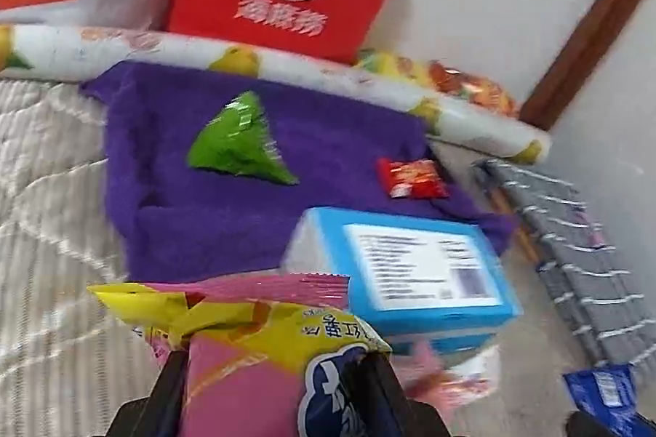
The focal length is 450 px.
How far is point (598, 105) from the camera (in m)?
0.63
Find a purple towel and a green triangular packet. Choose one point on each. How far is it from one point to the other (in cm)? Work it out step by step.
Purple towel: pixel (168, 180), depth ≈ 33.5 cm
Green triangular packet: pixel (237, 141), depth ≈ 33.9 cm
Offset in the image plane ≈ 6.1 cm
Depth offset = 33.9 - 33.5 = 0.4 cm
Total distance = √(offset in the image plane² + depth offset²) = √(6.1² + 0.4²) = 6.1 cm
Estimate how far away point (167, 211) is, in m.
0.27
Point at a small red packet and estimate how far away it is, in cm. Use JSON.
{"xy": [412, 177], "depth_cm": 42.6}
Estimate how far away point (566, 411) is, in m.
0.32
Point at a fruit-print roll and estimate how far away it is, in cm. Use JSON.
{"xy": [154, 51], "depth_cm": 37.8}
